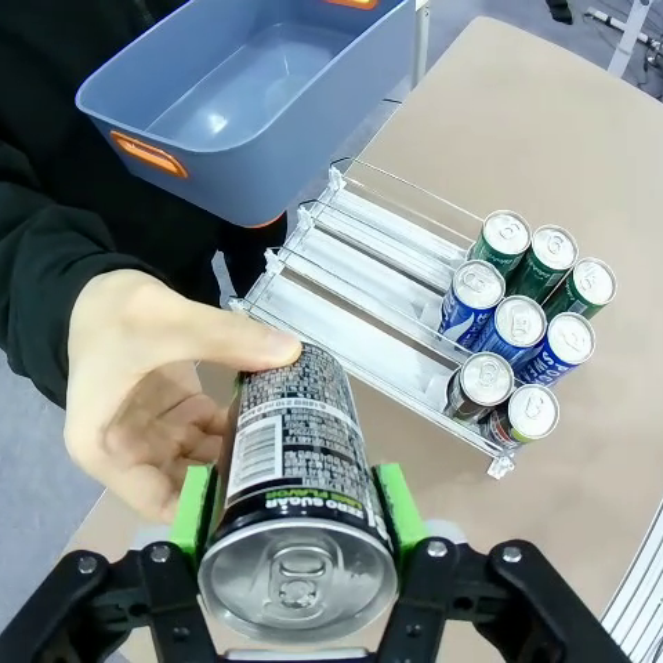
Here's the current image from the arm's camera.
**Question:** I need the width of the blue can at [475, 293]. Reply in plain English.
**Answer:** Just about 48 mm.

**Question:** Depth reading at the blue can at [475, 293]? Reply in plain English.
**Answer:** 451 mm, roughly.

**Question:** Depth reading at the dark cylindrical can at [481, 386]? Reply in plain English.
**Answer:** 437 mm, roughly.

